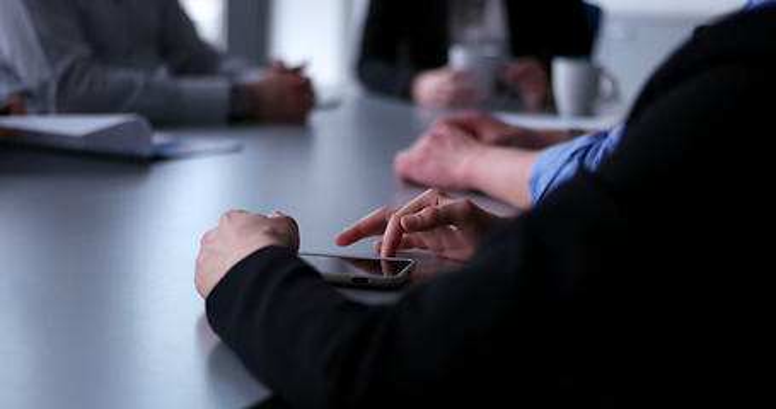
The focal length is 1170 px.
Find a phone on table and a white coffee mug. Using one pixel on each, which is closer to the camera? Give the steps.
Phone on table: pixel (360, 270), depth: about 102.9 cm
White coffee mug: pixel (580, 86), depth: about 213.8 cm
Depths: 102.9 < 213.8
Closer: phone on table
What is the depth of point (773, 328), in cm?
81.8
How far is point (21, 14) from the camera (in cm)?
182.7
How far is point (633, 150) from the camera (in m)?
0.81
